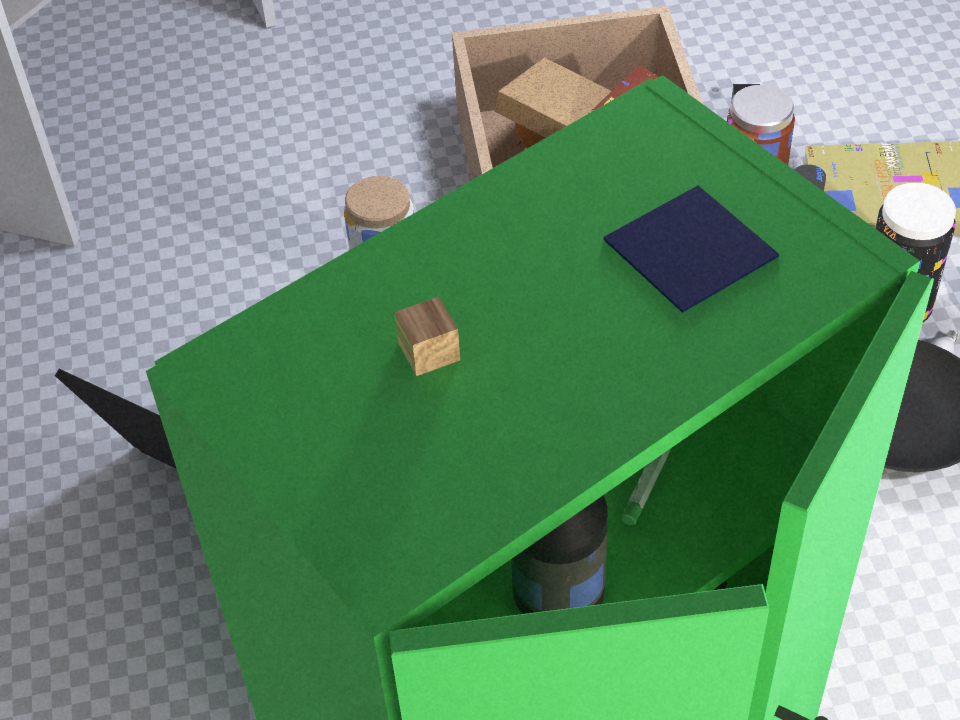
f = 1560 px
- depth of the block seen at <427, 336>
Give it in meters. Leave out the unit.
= 0.86
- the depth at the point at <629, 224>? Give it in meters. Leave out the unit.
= 0.94
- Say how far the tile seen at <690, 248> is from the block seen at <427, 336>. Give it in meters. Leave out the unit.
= 0.18
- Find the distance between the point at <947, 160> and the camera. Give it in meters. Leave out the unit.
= 1.82
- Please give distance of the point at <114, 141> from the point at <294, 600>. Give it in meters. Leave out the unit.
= 1.18
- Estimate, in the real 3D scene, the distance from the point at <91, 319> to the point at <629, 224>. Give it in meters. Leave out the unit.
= 0.96
